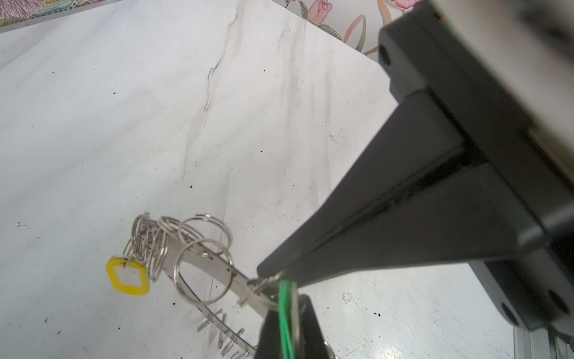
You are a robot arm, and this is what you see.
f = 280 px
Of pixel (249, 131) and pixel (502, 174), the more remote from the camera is pixel (249, 131).
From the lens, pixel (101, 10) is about 43.2 cm away.
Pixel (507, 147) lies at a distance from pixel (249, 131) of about 32.6 cm.
